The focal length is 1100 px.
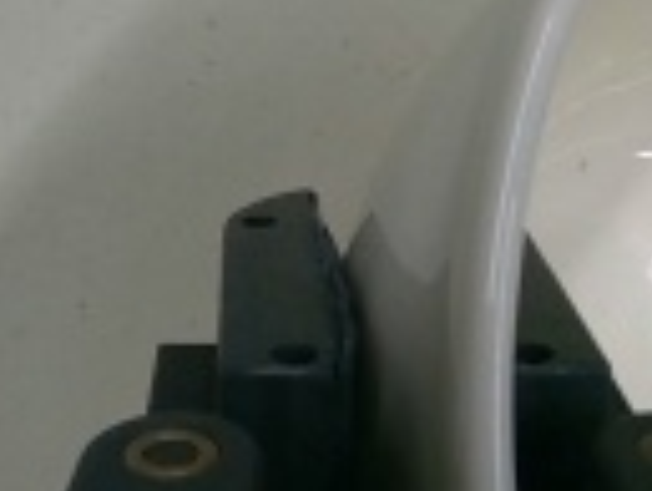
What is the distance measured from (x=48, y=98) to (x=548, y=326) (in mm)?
80

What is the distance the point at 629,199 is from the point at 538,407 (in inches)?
2.58

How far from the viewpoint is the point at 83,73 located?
0.143m

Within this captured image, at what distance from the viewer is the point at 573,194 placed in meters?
0.143

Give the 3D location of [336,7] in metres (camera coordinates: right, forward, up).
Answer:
(0.001, 0.153, 0.032)

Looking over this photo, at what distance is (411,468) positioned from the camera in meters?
0.081

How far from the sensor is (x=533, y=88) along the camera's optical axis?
78 mm

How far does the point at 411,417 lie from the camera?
8.2 cm

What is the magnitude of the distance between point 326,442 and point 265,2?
0.084m

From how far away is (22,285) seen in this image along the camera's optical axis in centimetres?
13.7

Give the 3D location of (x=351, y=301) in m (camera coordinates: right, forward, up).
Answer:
(0.002, 0.096, -0.005)

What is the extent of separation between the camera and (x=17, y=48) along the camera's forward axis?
14.2 centimetres

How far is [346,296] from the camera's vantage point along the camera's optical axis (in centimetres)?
9.6

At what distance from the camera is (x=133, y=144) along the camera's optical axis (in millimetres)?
144

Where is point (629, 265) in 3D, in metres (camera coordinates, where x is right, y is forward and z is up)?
(0.039, 0.143, -0.003)
